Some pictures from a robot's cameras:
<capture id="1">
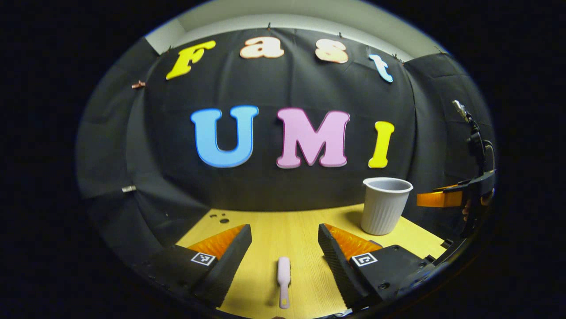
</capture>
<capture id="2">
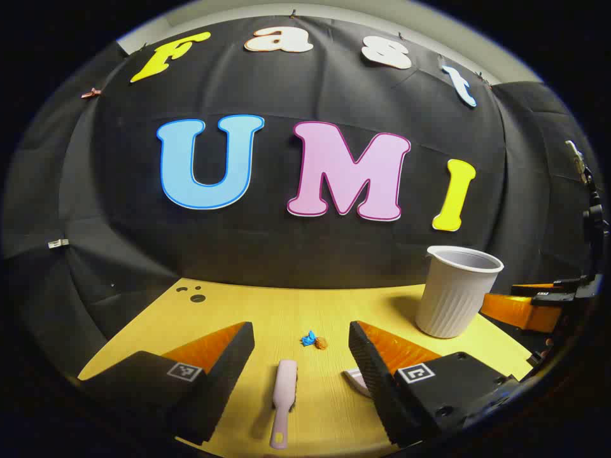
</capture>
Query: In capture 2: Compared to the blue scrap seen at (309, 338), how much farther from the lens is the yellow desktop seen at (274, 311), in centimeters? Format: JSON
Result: {"value_cm": 13.7}
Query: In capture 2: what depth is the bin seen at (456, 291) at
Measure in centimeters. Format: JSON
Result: {"value_cm": 34.4}
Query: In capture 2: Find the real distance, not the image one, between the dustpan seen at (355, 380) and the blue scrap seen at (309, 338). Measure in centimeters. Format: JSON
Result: {"value_cm": 17.4}
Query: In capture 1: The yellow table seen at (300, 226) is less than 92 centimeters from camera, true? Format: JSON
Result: {"value": true}
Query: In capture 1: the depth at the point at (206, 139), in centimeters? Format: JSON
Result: {"value_cm": 69.4}
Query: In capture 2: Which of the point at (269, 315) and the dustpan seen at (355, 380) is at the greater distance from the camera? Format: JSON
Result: {"value": "point at (269, 315)"}
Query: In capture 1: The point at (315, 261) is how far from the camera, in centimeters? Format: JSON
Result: {"value_cm": 37.9}
